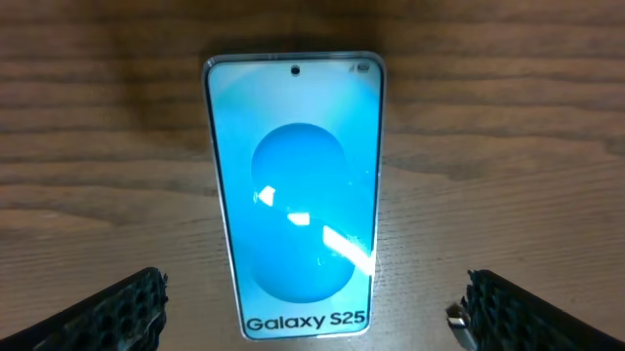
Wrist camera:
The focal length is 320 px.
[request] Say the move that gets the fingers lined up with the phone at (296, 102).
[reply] It needs 0.7 cm to the left and 4.3 cm up.
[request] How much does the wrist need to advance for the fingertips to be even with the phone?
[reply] Looks like 5.4 cm.
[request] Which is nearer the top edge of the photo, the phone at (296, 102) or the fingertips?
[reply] The phone at (296, 102) is closer to the top edge than the fingertips.
